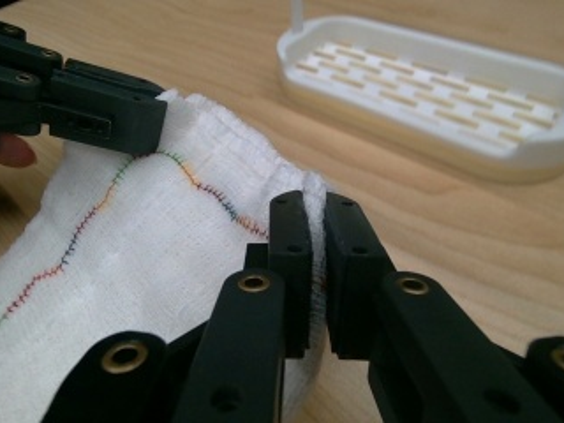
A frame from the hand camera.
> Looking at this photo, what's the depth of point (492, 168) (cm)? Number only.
17.0
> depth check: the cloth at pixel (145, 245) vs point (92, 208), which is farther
point (92, 208)
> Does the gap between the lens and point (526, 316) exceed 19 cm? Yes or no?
no
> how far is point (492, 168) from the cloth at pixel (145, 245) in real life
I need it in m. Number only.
0.149
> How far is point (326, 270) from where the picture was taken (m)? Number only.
0.091
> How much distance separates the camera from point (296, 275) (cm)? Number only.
7.6
